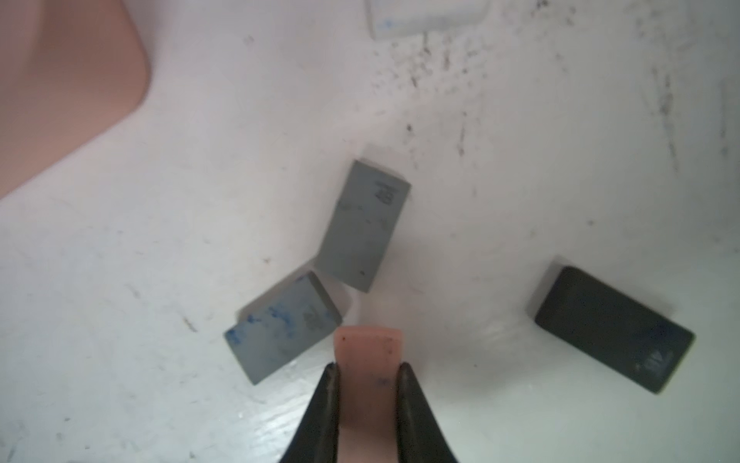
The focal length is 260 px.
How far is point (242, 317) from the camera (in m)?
0.118
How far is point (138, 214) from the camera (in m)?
0.120
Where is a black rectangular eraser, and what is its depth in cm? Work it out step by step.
Position in the image: (597, 319)
Edges: (596, 359), (631, 298)
Size in the image = √((631 - 596)² + (359 - 298)²) = 70 px
Actual size ≈ 2.4 cm
Distance = focal length × actual size / size in the image = 260 × 2.4 / 70 = 8.9 cm
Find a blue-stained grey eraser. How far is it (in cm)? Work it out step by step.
Position in the image: (299, 317)
Edges: (237, 358), (328, 296)
Size in the image = √((328 - 237)² + (358 - 296)²) = 110 px
Actual size ≈ 4.5 cm
Distance = focal length × actual size / size in the image = 260 × 4.5 / 110 = 10.6 cm
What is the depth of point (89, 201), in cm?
12.2
